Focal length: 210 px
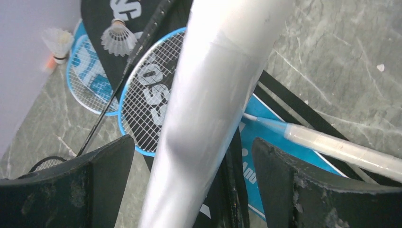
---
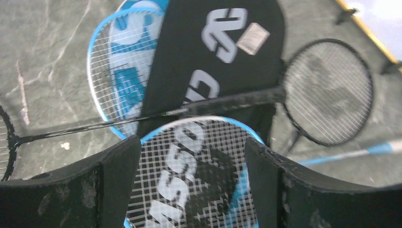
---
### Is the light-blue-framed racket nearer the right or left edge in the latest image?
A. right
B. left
B.

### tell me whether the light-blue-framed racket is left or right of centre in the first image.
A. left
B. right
A.

